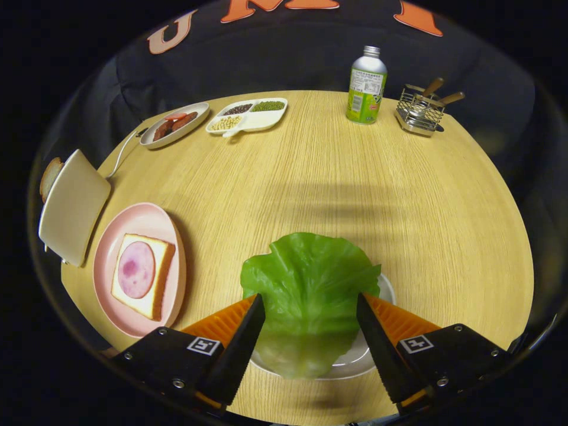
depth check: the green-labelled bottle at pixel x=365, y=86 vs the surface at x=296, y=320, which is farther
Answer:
green-labelled bottle at pixel x=365, y=86
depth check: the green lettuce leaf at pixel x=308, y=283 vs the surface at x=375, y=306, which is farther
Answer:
green lettuce leaf at pixel x=308, y=283
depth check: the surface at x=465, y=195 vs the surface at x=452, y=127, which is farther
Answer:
surface at x=452, y=127
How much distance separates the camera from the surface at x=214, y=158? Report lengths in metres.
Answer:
0.300
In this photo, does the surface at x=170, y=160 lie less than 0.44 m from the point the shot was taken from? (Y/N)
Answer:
Y
